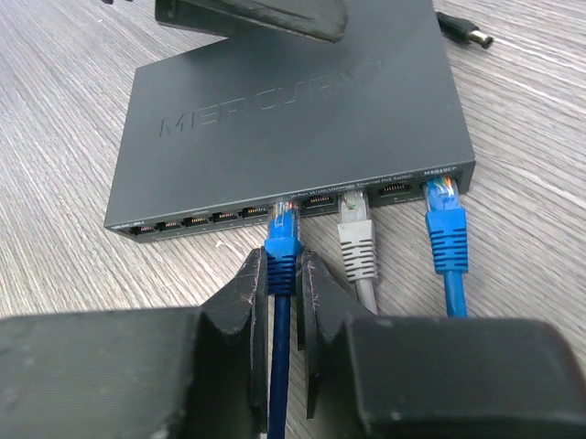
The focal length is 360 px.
Comparing how far pixel column 320, row 59 and pixel column 539, row 252 are from the camera, the farther is pixel column 320, row 59.
Depth comparison of pixel column 407, row 290 and pixel column 250, row 89: the farther is pixel column 250, row 89.
Looking at pixel column 79, row 220 and pixel column 387, row 257, the one further back is pixel column 79, row 220.
The camera is separated from pixel column 184, row 284 by 16.9 centimeters.
The vector from pixel column 320, row 59 to pixel column 250, row 89 has a length of 3.5 centimeters.
As the crow flies, pixel column 79, row 220 to pixel column 407, row 290 is 18.6 centimeters.
